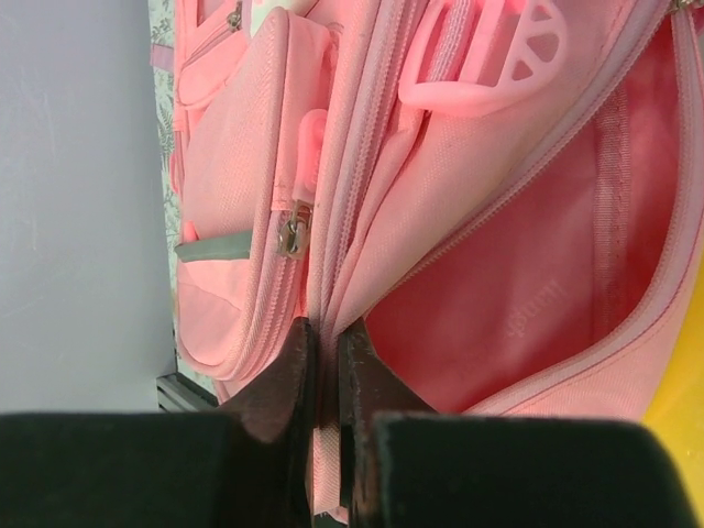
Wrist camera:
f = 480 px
depth at the spot at (168, 62): 56.8 cm
real distance the spot at (168, 62) to the spot at (62, 508): 63.3 cm
depth reading for the spot at (496, 439): 3.3 cm
